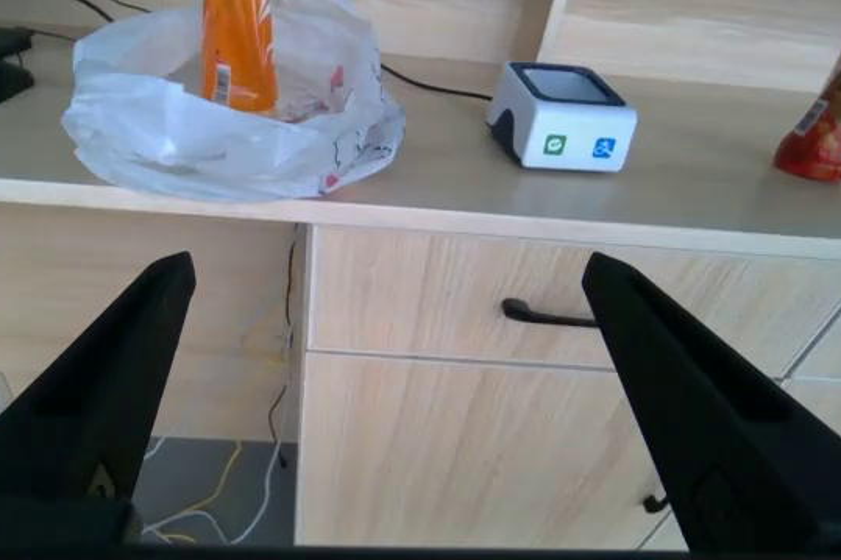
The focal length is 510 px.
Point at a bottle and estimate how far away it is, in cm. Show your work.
Pixel: (239, 69)
Opposite edges: (202, 56), (272, 56)
Size in the image = 272 - 202 = 70 px
Actual size ≈ 6.1 cm
Distance = focal length × actual size / size in the image = 510 × 6.1 / 70 = 44.4 cm
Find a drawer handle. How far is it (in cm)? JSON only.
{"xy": [517, 309], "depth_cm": 42.5}
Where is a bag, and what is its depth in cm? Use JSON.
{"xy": [163, 141], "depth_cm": 27.1}
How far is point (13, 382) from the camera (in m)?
1.196
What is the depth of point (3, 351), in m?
1.127
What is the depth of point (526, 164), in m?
0.445
